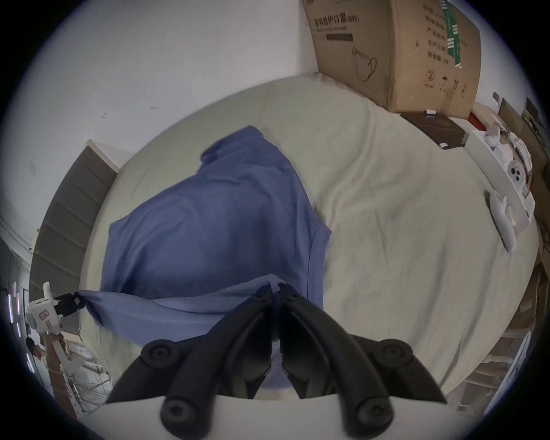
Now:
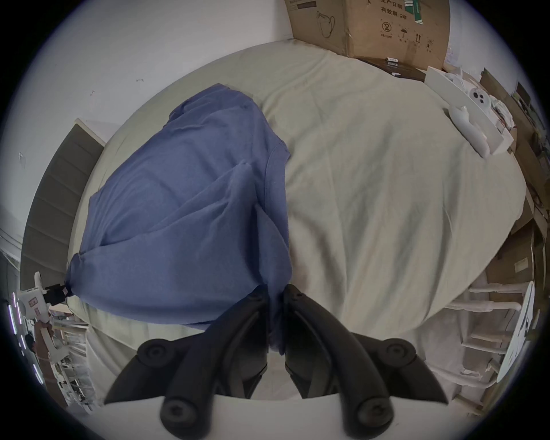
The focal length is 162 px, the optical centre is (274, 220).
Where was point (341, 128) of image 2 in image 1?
[403, 270]
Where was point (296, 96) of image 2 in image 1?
[355, 203]
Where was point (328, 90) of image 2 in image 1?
[389, 192]
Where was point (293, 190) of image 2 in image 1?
hidden
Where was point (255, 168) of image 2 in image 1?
hidden
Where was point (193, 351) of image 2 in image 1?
on the gripper
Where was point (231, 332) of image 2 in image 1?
on the gripper
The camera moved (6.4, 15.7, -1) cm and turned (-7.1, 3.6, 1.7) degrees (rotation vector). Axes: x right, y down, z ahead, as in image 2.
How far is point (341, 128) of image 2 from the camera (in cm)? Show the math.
In image 1: (403, 270)
Lens distortion: too large to triangulate
Depth ≈ 18.1 cm
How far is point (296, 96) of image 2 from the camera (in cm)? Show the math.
In image 1: (355, 203)
Lens distortion: too large to triangulate
Depth ≈ 22.5 cm
